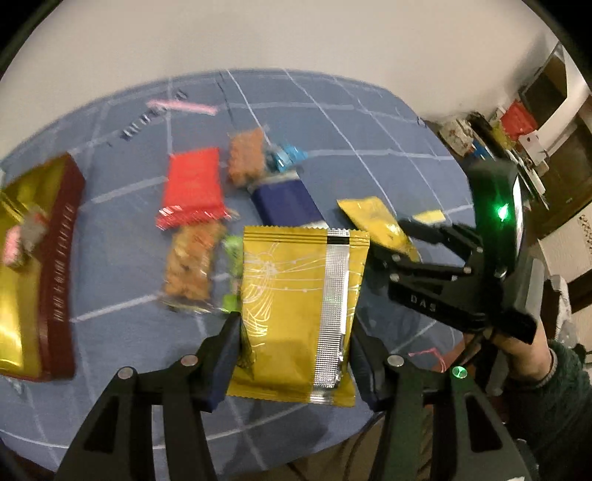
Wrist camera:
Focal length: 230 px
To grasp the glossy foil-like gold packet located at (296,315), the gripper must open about 53 mm.
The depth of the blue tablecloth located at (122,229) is 178 mm.
